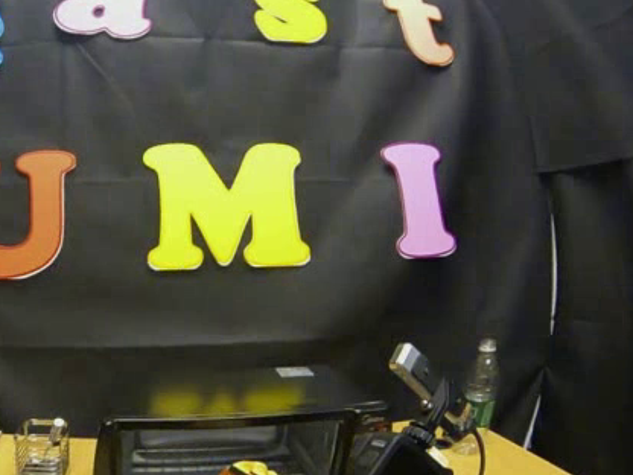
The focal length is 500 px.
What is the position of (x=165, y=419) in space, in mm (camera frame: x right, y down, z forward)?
(-137, 202, 428)

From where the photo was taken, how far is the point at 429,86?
1206mm

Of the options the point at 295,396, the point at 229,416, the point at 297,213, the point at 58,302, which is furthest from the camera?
the point at 297,213

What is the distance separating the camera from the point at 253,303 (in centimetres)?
95.3

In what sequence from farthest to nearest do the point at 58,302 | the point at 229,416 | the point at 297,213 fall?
the point at 297,213 → the point at 58,302 → the point at 229,416

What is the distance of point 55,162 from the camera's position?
0.854 meters

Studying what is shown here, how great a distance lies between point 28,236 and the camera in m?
0.814

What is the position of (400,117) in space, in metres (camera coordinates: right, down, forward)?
(0.232, -0.323, 1.174)

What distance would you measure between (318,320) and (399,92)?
655 mm

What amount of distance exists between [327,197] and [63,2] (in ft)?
2.566

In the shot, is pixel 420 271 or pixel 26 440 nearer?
pixel 26 440

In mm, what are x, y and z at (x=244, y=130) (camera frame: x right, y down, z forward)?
(-140, -257, 1018)

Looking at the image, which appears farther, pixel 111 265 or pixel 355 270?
pixel 355 270

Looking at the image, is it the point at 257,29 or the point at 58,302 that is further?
the point at 257,29

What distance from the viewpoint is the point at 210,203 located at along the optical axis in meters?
0.958

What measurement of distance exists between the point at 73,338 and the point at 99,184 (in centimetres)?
35.1

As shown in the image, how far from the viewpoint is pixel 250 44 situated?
1061 millimetres

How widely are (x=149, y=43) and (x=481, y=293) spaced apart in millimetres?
973

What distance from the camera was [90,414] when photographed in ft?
2.650

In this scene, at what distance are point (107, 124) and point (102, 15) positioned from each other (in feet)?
1.059

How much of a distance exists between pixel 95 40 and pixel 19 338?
757 millimetres

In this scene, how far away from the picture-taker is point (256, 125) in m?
1.031

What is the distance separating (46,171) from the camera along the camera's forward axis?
84.4 cm
